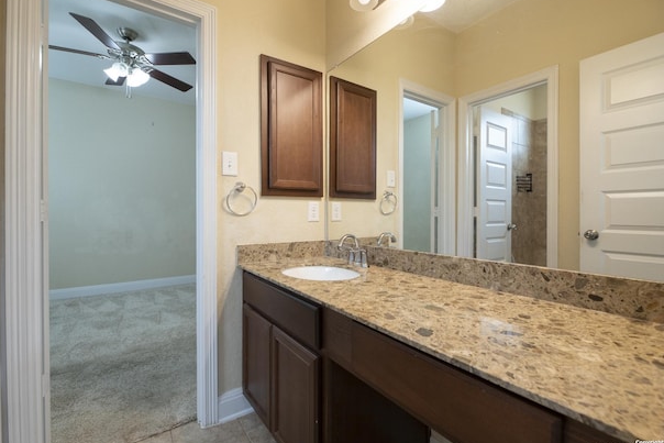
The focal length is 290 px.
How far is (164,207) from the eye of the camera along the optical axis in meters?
4.05

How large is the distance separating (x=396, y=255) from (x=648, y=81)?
40.0 inches

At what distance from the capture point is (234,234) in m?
1.55

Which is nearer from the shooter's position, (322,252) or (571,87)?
(571,87)

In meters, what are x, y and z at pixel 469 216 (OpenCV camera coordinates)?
(0.56, -0.02, 1.19)

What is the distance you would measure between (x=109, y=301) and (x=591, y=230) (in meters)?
4.28

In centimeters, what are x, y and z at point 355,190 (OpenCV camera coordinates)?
(14, -19, 176)

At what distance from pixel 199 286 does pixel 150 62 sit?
2198mm

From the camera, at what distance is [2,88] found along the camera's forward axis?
1.04 meters

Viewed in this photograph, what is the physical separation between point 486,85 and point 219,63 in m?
1.25

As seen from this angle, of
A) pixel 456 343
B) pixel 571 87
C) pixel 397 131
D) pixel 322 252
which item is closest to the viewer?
pixel 456 343

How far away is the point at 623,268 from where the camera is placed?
0.81 m

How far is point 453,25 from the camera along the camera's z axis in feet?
4.04

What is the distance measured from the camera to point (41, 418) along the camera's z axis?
3.74 feet

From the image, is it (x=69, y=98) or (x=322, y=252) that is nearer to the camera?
(x=322, y=252)

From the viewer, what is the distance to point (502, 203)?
42.7 inches

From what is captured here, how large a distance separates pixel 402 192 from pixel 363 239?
14.0 inches

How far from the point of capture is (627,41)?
2.58 ft

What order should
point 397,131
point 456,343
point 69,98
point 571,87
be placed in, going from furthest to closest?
point 69,98 → point 397,131 → point 571,87 → point 456,343

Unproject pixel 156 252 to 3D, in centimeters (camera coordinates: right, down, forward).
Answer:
(-243, 42, 403)

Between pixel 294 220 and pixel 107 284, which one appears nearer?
pixel 294 220

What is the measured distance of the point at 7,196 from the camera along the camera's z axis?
3.43 feet

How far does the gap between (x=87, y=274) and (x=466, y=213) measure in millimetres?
4312
